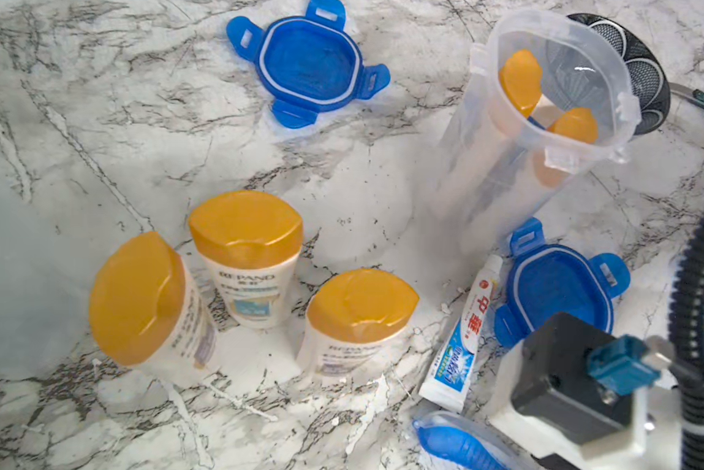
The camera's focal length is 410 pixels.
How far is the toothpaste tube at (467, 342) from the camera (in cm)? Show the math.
Actual span ≈ 8.9 cm
Opposite edges: (438, 404), (498, 277)
Span in pixels = √((498 - 438)² + (404 - 277)²) = 140 px
Distance from the camera = focal length · actual span / span in pixels = 410 · 8.9 / 140 = 26.1 cm
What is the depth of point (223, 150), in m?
0.281
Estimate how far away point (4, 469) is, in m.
0.196
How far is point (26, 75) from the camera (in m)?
0.261
